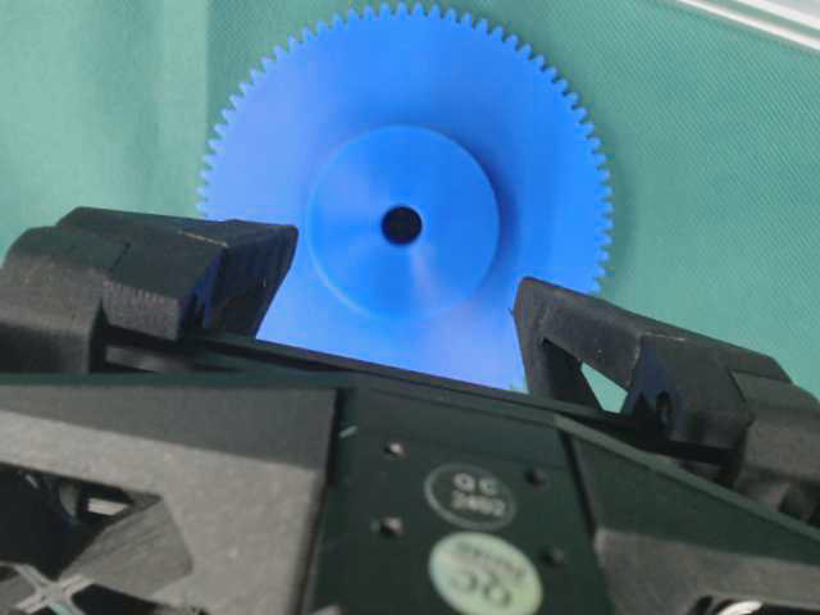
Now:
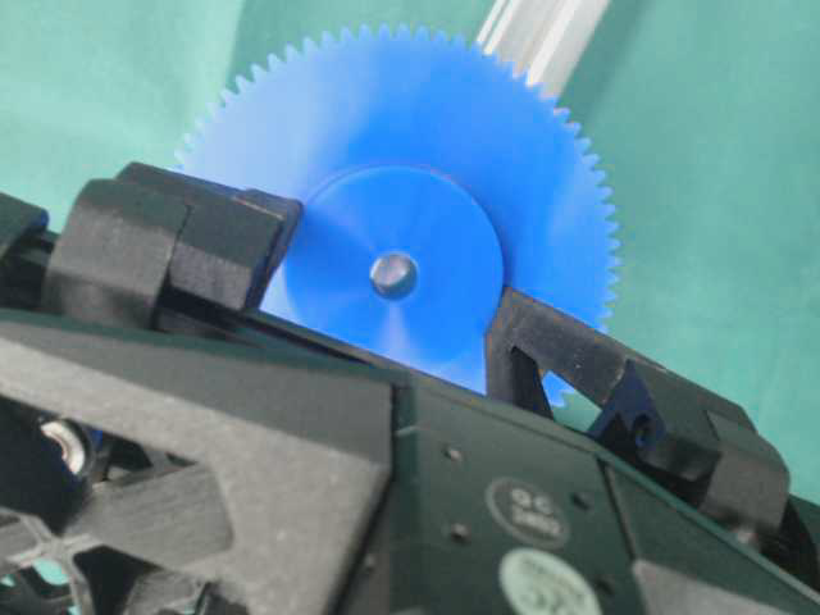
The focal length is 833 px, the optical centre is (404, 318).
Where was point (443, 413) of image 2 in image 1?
moved
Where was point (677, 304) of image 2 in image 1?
out of view
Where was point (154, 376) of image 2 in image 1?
moved
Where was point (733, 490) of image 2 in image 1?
moved
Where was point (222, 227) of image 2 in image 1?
moved
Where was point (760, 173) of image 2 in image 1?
out of view
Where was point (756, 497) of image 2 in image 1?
moved
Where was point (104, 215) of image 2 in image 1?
moved
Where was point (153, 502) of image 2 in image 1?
moved
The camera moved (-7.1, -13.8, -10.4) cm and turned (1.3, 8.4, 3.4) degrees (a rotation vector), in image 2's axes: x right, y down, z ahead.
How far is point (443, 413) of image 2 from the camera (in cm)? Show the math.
Match in image 1: it moved, so can't triangulate
Estimated depth ≈ 10.2 cm
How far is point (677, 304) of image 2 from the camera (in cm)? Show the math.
Match in image 1: out of view, so can't triangulate
Estimated depth ≈ 30.7 cm
